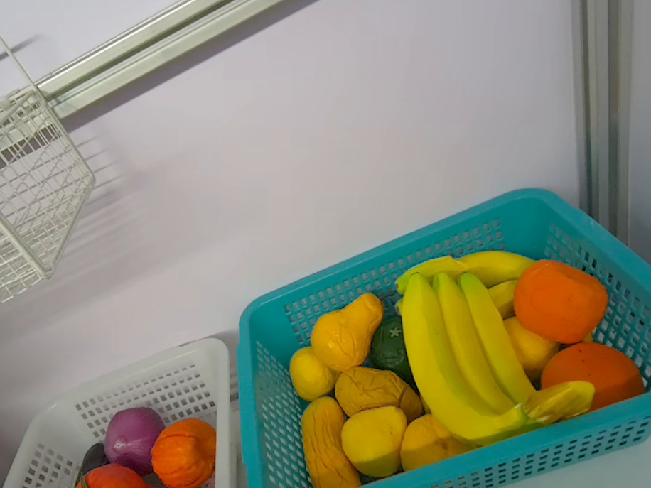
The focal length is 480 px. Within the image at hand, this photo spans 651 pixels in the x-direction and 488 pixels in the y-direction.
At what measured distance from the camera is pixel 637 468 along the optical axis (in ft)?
1.319

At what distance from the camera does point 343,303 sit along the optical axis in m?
0.557

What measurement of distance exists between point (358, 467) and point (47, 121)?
387 mm

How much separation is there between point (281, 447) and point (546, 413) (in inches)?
8.88

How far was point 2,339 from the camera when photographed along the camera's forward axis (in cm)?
50.7

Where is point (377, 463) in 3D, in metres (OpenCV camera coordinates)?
(0.044, 0.182, 0.418)

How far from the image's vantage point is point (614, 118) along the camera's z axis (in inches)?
19.32

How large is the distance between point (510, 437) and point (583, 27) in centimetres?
33.1

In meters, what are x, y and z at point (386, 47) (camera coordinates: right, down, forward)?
(0.048, -0.159, 0.445)

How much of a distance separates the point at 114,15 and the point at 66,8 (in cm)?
3.6

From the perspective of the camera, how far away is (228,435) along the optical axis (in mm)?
412

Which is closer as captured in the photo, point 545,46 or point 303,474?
point 303,474

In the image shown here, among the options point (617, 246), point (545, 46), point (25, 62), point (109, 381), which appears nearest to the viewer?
point (25, 62)

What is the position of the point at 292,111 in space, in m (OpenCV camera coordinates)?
(-0.034, -0.113, 0.454)

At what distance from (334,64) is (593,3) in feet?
0.686

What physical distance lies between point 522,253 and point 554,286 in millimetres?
127

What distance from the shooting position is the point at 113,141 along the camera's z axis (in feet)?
1.409

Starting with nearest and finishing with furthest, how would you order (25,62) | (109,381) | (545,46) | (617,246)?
(25,62), (617,246), (545,46), (109,381)

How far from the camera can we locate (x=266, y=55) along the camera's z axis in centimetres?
42.4

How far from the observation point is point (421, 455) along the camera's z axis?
401 millimetres

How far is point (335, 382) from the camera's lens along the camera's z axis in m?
0.497

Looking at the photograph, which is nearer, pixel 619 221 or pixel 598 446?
pixel 598 446

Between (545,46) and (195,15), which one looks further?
(545,46)
